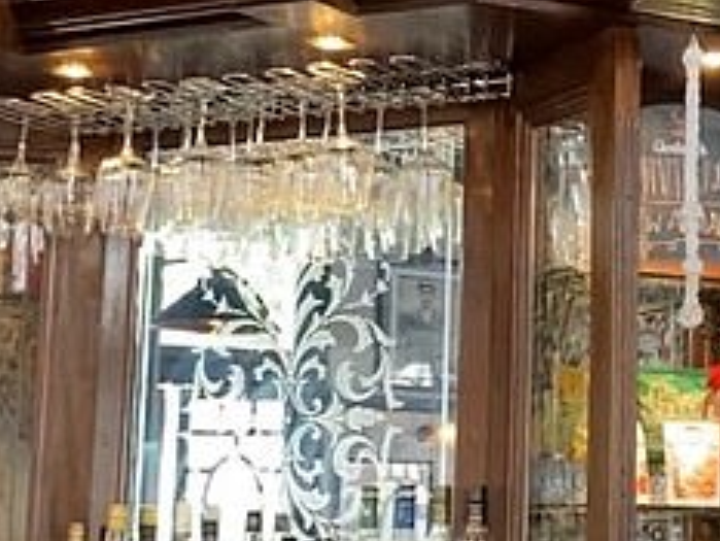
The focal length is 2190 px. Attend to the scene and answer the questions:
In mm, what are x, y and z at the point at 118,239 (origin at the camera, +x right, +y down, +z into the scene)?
(-426, -56, 3964)

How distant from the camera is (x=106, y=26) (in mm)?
3445

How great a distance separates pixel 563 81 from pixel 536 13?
0.25 meters

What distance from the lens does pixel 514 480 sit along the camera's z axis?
3539 mm

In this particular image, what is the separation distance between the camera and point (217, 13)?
10.9 feet

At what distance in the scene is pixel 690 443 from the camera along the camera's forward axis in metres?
3.58

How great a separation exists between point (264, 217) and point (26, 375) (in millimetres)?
572

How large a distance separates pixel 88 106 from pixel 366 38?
66 centimetres

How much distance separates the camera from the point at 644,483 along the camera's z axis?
356 centimetres

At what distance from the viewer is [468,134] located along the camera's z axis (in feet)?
12.0

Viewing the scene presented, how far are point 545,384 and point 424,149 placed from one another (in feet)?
1.55

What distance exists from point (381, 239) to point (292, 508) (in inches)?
19.1

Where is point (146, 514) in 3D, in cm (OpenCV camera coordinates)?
(-37, 42, 388)

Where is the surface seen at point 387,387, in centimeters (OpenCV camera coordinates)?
(5, 20, 373)

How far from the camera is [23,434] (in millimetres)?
3948

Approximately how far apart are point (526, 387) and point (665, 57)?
0.58 metres

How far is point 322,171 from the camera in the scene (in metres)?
3.61

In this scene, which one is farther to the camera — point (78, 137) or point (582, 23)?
point (78, 137)

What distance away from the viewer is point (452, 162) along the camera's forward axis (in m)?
3.68
